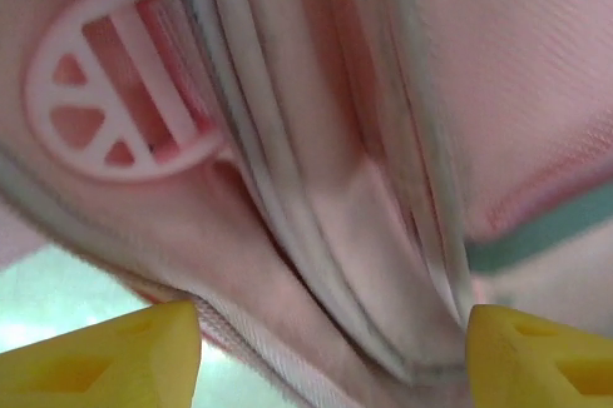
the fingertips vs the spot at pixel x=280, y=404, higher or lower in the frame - Higher.
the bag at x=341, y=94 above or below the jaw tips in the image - Above.
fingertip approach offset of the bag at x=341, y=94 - 1.0 in.
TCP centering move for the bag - Right by 0.1 in / up by 1.5 in.
